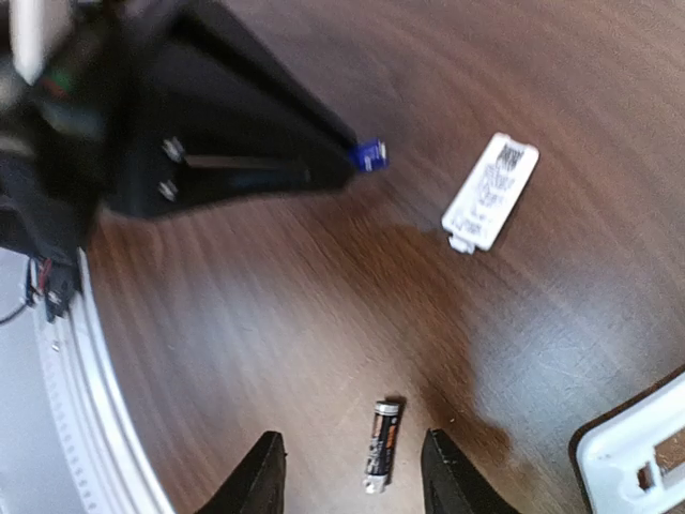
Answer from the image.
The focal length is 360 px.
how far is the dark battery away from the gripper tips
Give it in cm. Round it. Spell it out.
five centimetres

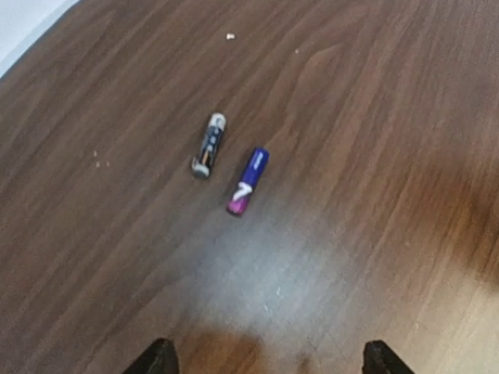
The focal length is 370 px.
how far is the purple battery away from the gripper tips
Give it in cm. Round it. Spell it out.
twelve centimetres

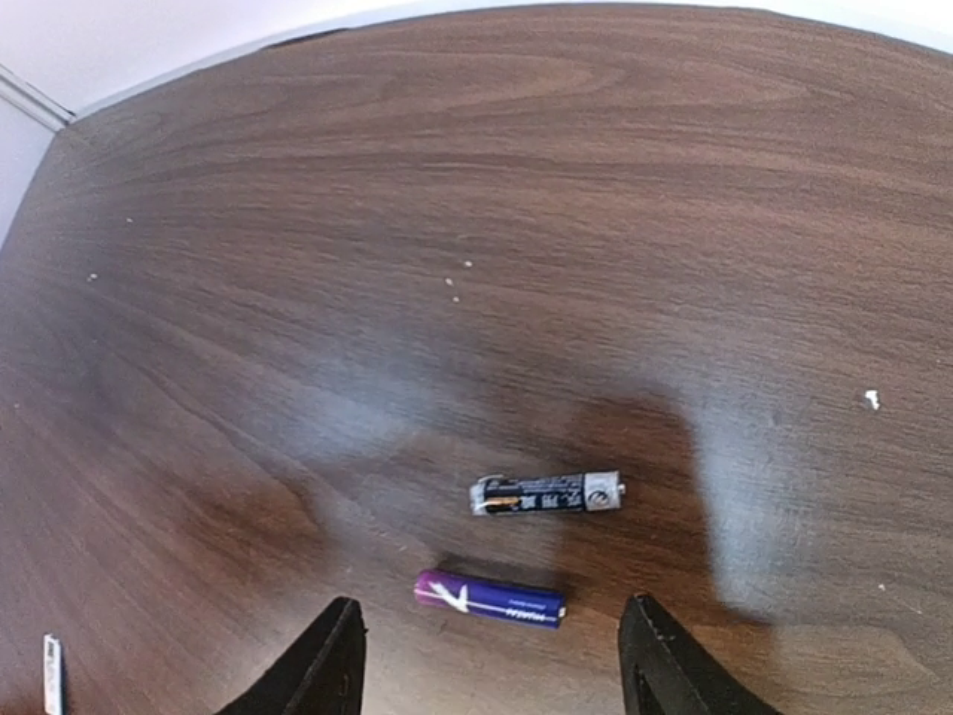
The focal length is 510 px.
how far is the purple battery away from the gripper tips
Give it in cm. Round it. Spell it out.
four centimetres

